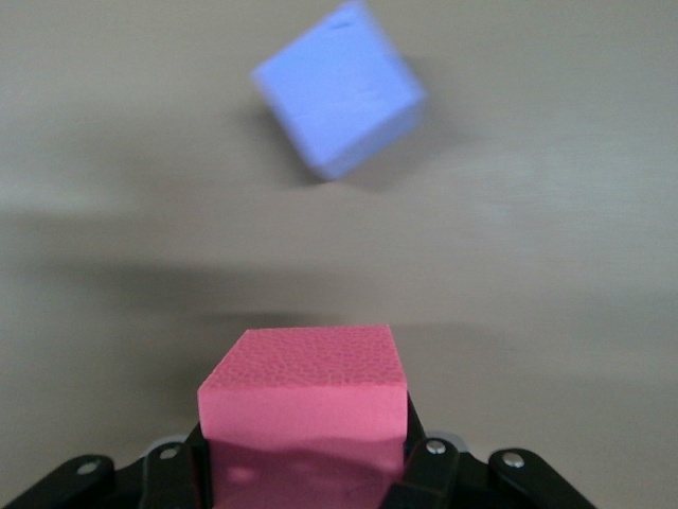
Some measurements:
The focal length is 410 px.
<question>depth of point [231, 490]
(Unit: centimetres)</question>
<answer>11.8</answer>
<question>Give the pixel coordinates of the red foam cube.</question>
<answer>[303, 408]</answer>
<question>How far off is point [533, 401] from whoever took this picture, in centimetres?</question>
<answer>25.8</answer>
